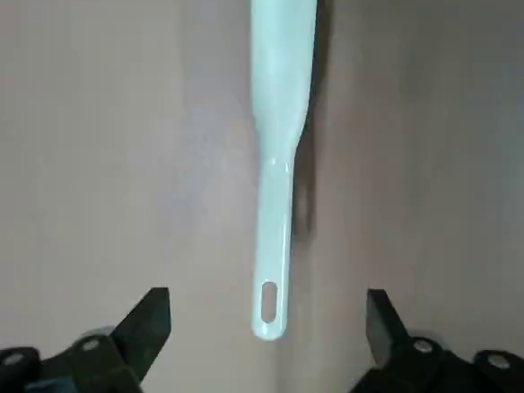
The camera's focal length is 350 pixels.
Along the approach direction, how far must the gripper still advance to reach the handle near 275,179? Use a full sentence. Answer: Along the gripper's pointing direction, the handle near 275,179 lies ahead of the fingertips by 0.075 m.
